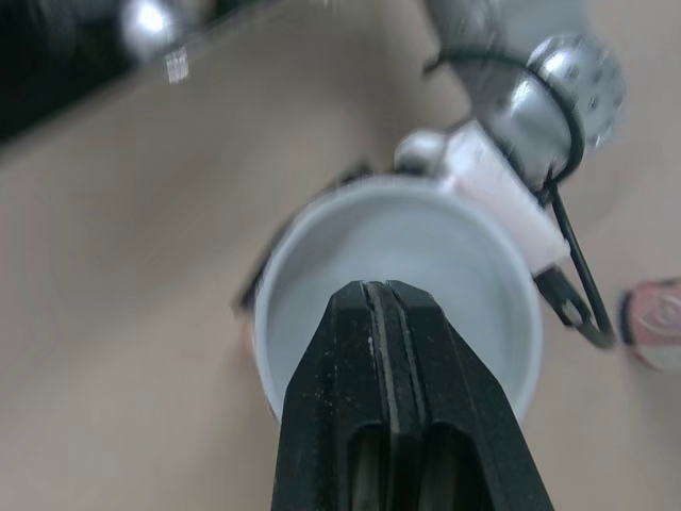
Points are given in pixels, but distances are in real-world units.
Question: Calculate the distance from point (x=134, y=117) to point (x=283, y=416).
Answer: 0.199m.

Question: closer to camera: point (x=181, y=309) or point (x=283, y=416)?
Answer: Point (x=283, y=416).

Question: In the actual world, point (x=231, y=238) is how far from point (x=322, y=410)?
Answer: 0.164m.

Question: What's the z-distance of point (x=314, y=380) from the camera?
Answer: 0.065m.

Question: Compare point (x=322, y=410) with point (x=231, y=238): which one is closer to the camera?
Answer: Point (x=322, y=410).

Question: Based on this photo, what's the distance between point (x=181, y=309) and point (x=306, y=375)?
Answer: 0.152m.

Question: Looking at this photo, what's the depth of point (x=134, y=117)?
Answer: 0.208m.

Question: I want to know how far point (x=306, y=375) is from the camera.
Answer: 0.066m.

